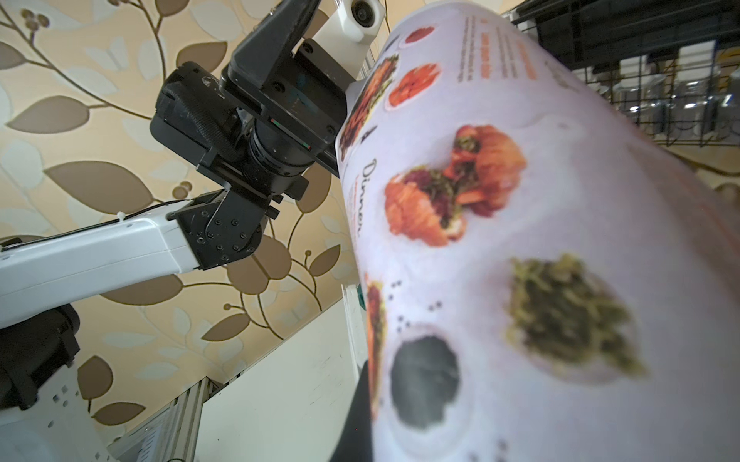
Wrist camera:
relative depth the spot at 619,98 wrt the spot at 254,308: -54 centimetres
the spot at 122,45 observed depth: 51 centimetres
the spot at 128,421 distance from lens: 62 centimetres
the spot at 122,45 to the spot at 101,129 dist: 16 centimetres
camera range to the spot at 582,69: 16 centimetres
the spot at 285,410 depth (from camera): 51 centimetres
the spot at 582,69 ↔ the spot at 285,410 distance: 63 centimetres
